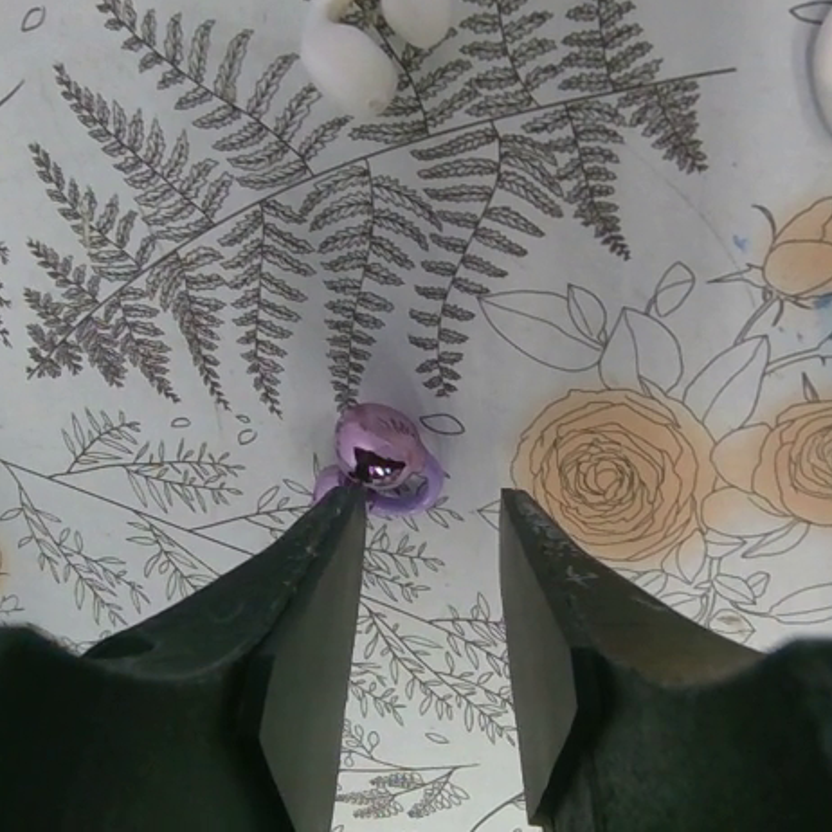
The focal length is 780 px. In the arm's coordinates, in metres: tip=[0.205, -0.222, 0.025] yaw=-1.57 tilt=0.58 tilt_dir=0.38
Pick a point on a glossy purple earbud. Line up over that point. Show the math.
Glossy purple earbud: at (386, 461)
Spot straight below the gripper: (443, 478)
Offset right in the picture ~ -0.008 m
Offset up in the picture ~ 0.007 m
Picture right, in the arm's axes = (cos(yaw), sin(yaw)) = (cos(-1.57), sin(-1.57)) = (0.001, -1.000)
Picture up, in the arm's axes = (-sin(yaw), cos(yaw)) = (1.000, 0.001)
Move = offset right * picture right + offset up * picture up = -0.008 * (0.001, -1.000) + 0.007 * (1.000, 0.001) = (0.007, 0.008) m
Target = tip + move = (0.205, -0.222) + (0.007, 0.008) = (0.212, -0.214) m
Distance to move = sqrt(0.007**2 + 0.008**2) = 0.011 m
Lined up before moving (within 0.02 m)? 0.011 < 0.02, so yes
